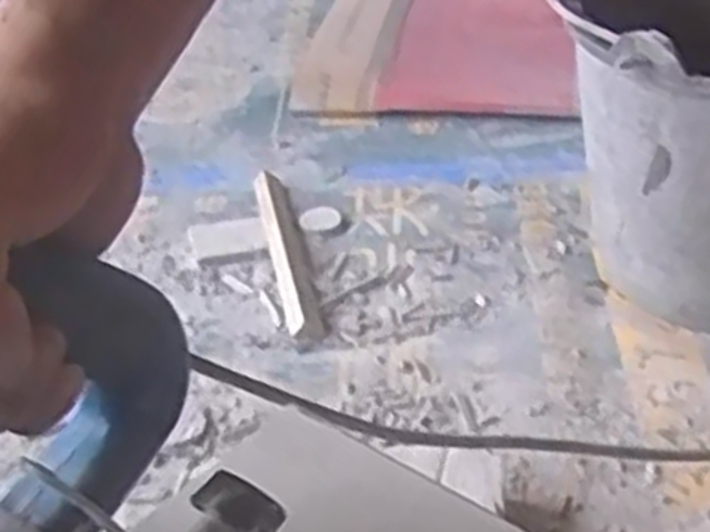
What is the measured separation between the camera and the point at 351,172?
113.8 centimetres

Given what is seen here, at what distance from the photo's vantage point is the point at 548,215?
1.037 meters

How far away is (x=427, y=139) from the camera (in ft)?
3.909

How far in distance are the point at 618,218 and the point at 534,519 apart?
28.1cm

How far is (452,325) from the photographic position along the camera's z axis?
90.7 centimetres

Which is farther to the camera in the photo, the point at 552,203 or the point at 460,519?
the point at 552,203

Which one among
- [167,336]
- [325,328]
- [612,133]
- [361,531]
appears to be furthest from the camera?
[325,328]

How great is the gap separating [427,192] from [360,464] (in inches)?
27.33

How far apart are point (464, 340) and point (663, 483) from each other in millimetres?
214

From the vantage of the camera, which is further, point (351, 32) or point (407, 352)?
point (351, 32)

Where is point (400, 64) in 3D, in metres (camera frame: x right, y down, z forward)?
(0.055, -0.245, 1.302)

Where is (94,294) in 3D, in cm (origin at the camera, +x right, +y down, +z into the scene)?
(-8.0, 0.9, 33.8)

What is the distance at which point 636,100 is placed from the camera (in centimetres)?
77.6

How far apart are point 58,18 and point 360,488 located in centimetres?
20.5

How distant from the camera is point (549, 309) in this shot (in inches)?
36.12

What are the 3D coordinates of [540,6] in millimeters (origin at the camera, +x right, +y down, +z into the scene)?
(253, -354, 1439)

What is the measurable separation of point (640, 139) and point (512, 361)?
0.204m

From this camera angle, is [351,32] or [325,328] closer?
[325,328]

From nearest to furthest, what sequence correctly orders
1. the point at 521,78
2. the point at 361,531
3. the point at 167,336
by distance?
the point at 167,336
the point at 361,531
the point at 521,78

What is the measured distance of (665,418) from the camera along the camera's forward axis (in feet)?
2.610

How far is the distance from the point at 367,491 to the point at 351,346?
48.2 cm

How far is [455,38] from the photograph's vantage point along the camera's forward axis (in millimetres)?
1367

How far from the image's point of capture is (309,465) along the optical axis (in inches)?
16.65
